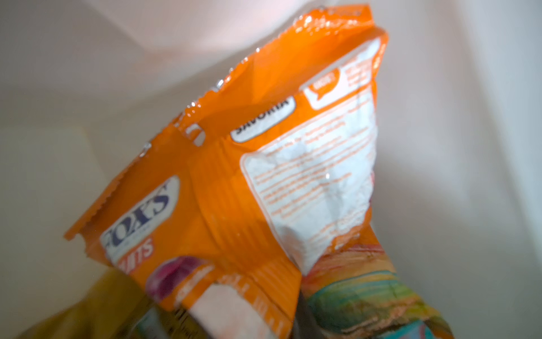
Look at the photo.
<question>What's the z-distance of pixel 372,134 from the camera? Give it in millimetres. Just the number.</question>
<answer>70</answer>
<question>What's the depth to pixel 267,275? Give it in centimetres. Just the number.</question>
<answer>7.0</answer>
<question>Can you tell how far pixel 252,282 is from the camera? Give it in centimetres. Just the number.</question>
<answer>6.7</answer>
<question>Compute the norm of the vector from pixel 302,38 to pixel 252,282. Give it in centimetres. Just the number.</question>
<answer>8.4</answer>
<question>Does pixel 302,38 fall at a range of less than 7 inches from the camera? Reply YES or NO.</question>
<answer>YES</answer>
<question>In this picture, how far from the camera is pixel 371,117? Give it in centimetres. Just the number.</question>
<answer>6.7</answer>
